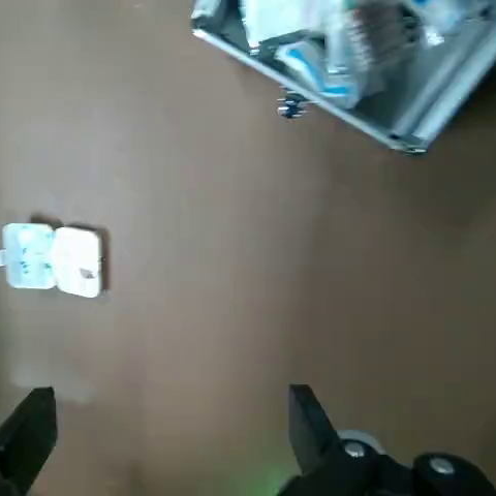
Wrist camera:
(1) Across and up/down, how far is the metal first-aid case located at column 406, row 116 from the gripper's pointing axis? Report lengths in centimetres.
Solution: Move the gripper 24.0 centimetres to the right and 16.9 centimetres up.
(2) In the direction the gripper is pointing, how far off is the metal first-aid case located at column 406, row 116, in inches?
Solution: Looks like 12.2 inches.
